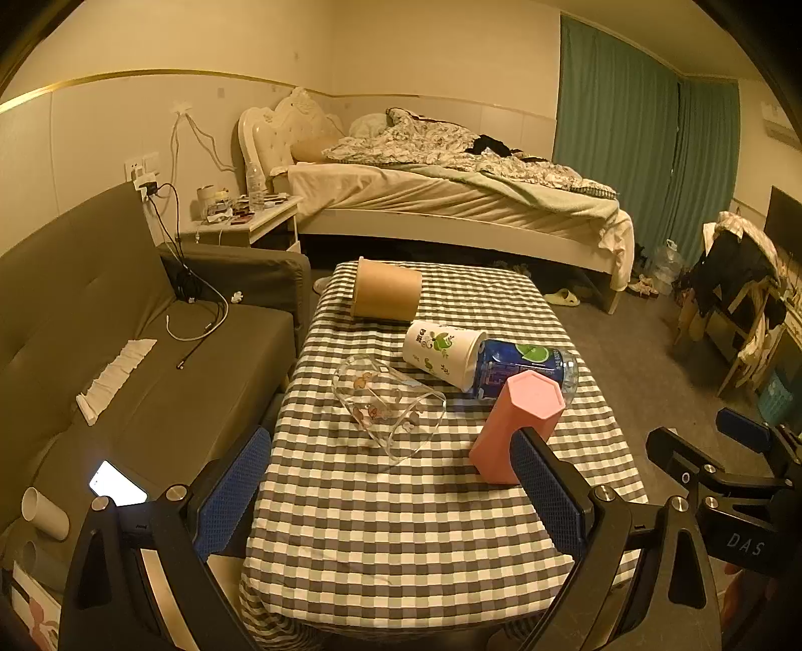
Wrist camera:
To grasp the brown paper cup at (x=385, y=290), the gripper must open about 87 mm.
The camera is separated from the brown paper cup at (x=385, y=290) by 397 mm.
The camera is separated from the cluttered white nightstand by 1071 mm.
